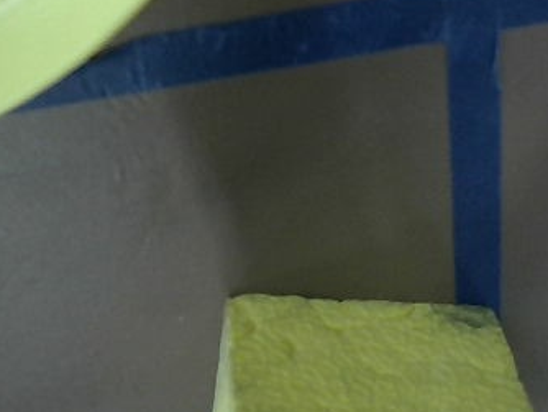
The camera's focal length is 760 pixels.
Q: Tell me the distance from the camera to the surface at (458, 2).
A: 13.3 centimeters
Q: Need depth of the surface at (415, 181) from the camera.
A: 15.2 centimeters
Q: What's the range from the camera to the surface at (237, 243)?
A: 15.7 centimeters
